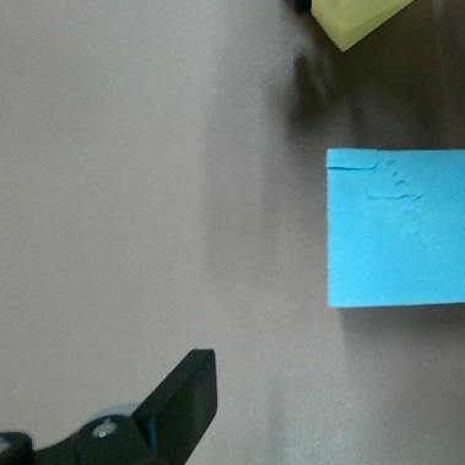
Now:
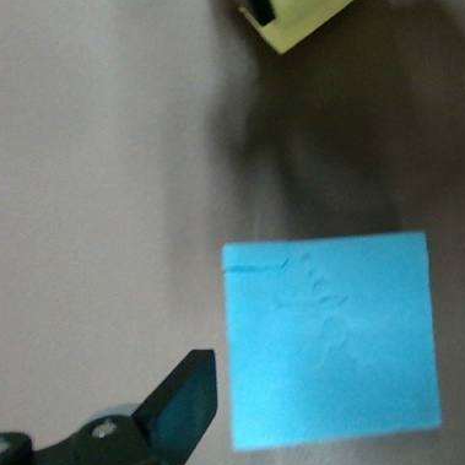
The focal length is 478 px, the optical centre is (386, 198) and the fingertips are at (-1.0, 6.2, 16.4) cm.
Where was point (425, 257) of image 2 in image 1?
out of view
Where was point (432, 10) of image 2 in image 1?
out of view
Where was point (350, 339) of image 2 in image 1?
[422, 228]
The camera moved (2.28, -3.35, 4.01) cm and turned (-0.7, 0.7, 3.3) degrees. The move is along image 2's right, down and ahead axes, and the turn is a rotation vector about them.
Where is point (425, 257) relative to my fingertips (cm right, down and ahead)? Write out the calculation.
Match in image 1: out of view, so can't triangulate
Depth ~ 14.6 cm
Right of the camera = (x - centre x) * depth / focal length = (425 - 386) * 14.6 / 478 = 1.2 cm
Down from the camera = (y - centre y) * depth / focal length = (257 - 198) * 14.6 / 478 = 1.8 cm
From the fingertips = (right, down, depth) - fingertips = (1.2, 1.8, 14.6) - (-1.0, 6.2, 16.4) = (2.2, -4.4, -1.8) cm
Would the fingertips close on that exact spot? no
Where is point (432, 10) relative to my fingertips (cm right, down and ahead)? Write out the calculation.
Match in image 1: out of view, so can't triangulate
Depth ~ 21.4 cm
Right of the camera = (x - centre x) * depth / focal length = (432 - 386) * 21.4 / 478 = 2.1 cm
Down from the camera = (y - centre y) * depth / focal length = (10 - 198) * 21.4 / 478 = -8.4 cm
From the fingertips = (right, down, depth) - fingertips = (2.1, -8.4, 21.4) - (-1.0, 6.2, 16.4) = (3.1, -14.6, 5.0) cm
Would the fingertips close on that exact spot? no
